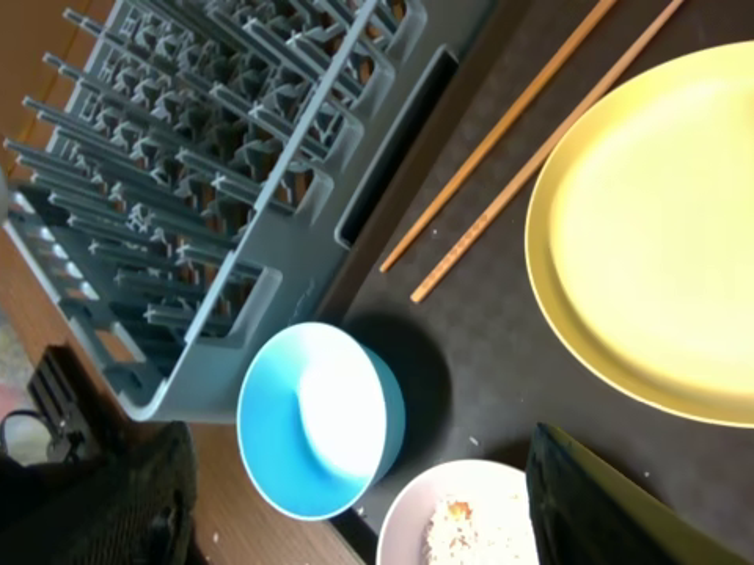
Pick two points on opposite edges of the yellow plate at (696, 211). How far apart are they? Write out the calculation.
True span ≈ 18.5 cm
Opposite edges: (694, 54), (694, 418)
Span in the image = 418 - 54 = 364 px
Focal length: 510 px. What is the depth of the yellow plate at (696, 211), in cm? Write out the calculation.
Distance from the camera = focal length × true span / span in the image = 510 × 18.5 / 364 = 25.9 cm
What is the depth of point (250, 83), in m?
0.464
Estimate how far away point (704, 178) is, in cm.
26.3
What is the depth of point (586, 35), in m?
0.311
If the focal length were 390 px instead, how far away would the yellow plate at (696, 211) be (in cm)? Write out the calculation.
Distance from the camera = focal length × true span / span in the image = 390 × 18.5 / 364 = 19.8 cm
